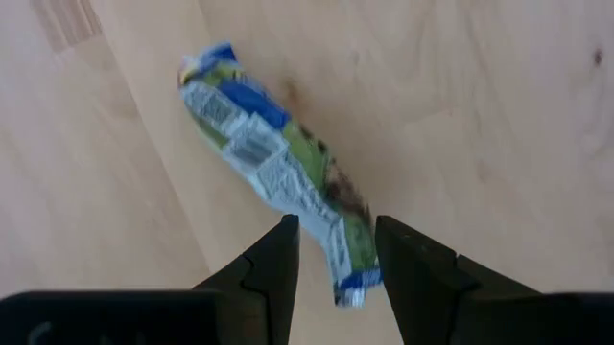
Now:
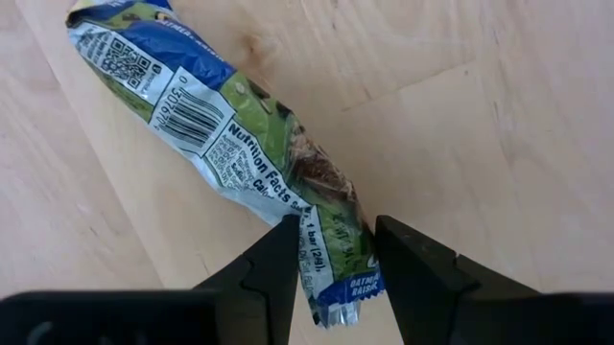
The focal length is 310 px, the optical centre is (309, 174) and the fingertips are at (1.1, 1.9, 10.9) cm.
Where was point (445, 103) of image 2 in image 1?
[435, 134]
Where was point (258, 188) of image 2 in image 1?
[299, 201]
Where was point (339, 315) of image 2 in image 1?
[352, 297]
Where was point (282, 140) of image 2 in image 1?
[320, 167]
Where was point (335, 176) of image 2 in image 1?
[356, 195]
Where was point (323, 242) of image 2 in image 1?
[346, 243]
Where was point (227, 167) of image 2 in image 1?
[276, 183]
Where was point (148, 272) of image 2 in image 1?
[195, 254]
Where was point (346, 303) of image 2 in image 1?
[358, 288]
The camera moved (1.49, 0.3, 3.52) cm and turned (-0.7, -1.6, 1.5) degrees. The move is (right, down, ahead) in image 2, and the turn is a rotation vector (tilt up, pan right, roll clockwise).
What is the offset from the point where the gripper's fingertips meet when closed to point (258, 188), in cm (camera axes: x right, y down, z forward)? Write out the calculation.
Match in image 1: (299, 201)
Lens distortion: small
With the camera's turn undone = (299, 201) rotated by (0.7, 1.6, -1.5) degrees = (308, 197)
Disparity in x = 308 − 258 = 50 px
Pixels from centre = 308 − 309 = -1 px
Depth = (focal length × move right − pixels from centre × move ahead) ÷ disparity = (310 × 1.49 − (-1) × 3.52) ÷ 50 = (461.9 − (-3.52)) ÷ 50 = 465.42 ÷ 50 = 9.3 cm
Right of the camera = (x − centre x) × depth ÷ focal length = (258 − 309) × 9.3 ÷ 310 = -1.5 cm
Down from the camera = (y − centre y) × depth ÷ focal length = (188 − 174) × 9.3 ÷ 310 = 0.4 cm
From the fingertips = (right, down, depth) − fingertips = (-1.5, 0.4, 9.3) − (1.1, 1.9, 10.9) = (-2.6, -1.5, -1.6) cm
Would closing now pinch that exact spot? no
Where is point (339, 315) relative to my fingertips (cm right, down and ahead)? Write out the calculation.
Match in image 1: (352, 297)
Lens distortion: small
With the camera's turn undone = (352, 297) rotated by (0.7, 1.6, -1.5) degrees = (364, 292)
Disparity in x = 364 − 339 = 25 px
Pixels from centre = 364 − 309 = 55 px
Depth = (focal length × move right − pixels from centre × move ahead) ÷ disparity = (310 × 1.49 − 55 × 3.52) ÷ 25 = (461.9 − 193.6) ÷ 25 = 268.3 ÷ 25 = 10.7 cm
Right of the camera = (x − centre x) × depth ÷ focal length = (339 − 309) × 10.7 ÷ 310 = 1.0 cm
Down from the camera = (y − centre y) × depth ÷ focal length = (315 − 174) × 10.7 ÷ 310 = 4.9 cm
From the fingertips = (right, down, depth) − fingertips = (1.0, 4.9, 10.7) − (1.1, 1.9, 10.9) = (-0.1, 3.0, -0.2) cm
Would closing now pinch that exact spot? no
